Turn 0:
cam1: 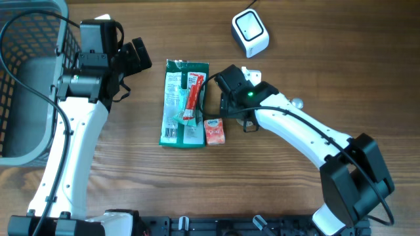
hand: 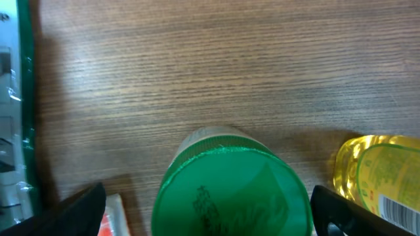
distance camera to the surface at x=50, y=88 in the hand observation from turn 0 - 160 mm
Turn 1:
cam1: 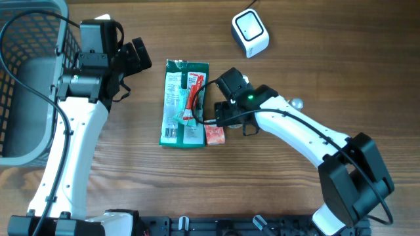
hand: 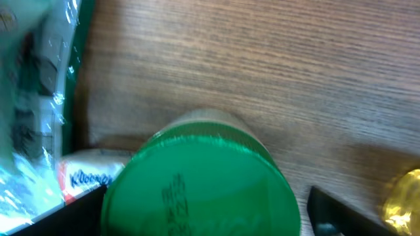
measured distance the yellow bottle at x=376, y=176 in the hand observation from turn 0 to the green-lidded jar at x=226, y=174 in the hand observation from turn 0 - 115 mm
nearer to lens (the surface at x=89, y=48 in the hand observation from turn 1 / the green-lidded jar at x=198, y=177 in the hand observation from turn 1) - The green-lidded jar at x=198, y=177 in the hand observation from turn 1
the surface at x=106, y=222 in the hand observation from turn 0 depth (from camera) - 142 mm
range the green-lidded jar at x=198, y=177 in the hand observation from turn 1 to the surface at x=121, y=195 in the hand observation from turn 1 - 25 mm
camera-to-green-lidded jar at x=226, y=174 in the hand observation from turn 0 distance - 77 mm
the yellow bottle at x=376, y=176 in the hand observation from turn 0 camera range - 132 mm
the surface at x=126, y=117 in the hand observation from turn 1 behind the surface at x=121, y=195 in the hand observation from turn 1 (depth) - 84 mm
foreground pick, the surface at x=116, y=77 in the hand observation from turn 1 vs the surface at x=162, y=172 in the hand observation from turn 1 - The surface at x=162, y=172 in the hand observation from turn 1
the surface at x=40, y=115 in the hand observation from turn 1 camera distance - 136 mm
